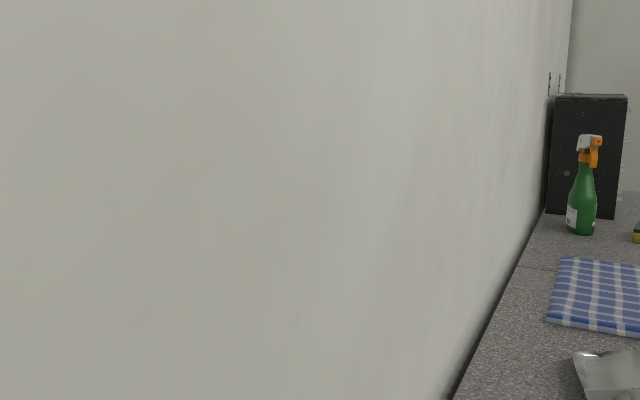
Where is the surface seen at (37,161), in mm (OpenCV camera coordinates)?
(-73, -10, 141)

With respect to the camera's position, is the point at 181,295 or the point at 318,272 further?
the point at 318,272

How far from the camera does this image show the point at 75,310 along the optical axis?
0.513ft

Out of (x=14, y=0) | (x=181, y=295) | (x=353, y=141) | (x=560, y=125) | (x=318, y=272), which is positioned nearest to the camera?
(x=14, y=0)

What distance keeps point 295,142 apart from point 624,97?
128.8cm

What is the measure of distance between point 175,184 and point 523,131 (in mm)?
948

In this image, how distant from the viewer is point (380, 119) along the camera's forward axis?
357 mm

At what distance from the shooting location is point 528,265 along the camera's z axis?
1025 millimetres

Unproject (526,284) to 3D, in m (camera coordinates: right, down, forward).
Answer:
(0.353, 0.144, 0.930)

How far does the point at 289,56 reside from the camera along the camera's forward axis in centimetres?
24.8

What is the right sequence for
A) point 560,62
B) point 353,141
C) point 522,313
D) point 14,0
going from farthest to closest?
point 560,62, point 522,313, point 353,141, point 14,0

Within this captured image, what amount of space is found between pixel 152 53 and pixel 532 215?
129.9 centimetres

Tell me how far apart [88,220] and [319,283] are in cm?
16.1

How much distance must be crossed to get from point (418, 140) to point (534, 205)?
1029mm

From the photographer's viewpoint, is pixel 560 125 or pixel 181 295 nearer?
pixel 181 295

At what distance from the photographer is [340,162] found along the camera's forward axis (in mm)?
308

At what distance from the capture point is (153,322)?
18.5cm

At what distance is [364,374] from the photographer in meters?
0.376

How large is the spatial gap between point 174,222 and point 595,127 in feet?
4.472

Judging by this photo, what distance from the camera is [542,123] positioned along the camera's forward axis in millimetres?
1337

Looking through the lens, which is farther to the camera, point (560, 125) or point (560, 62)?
point (560, 62)

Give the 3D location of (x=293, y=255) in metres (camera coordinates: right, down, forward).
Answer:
(-0.013, 0.027, 0.269)

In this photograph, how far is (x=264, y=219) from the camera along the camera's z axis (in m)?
0.242
